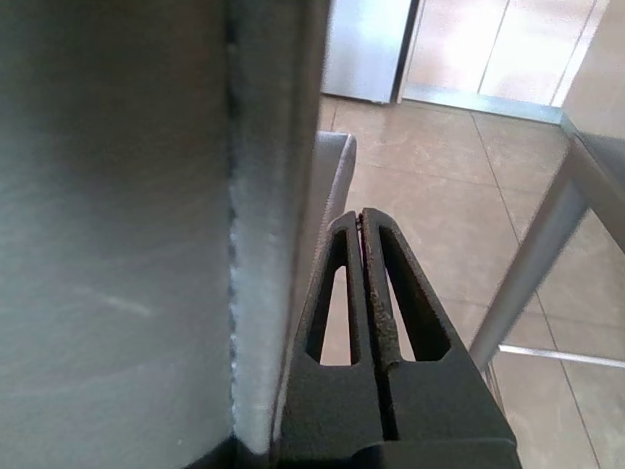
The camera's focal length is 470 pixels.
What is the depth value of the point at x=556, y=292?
About 4.0 feet

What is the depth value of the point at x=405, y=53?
About 6.2 feet

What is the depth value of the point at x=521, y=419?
About 2.9 feet

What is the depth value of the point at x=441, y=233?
About 4.5 feet

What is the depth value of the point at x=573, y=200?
About 1.8 feet

